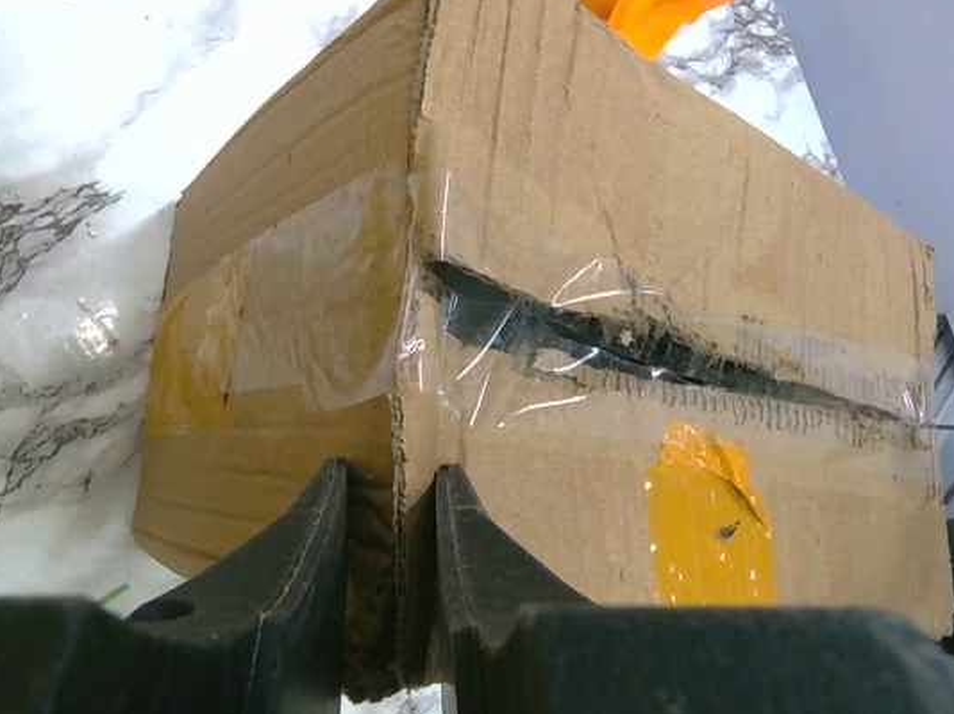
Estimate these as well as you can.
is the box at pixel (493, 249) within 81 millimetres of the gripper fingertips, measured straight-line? Yep
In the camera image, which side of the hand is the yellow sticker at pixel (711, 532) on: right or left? right
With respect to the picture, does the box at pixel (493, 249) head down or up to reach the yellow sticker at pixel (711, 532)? down
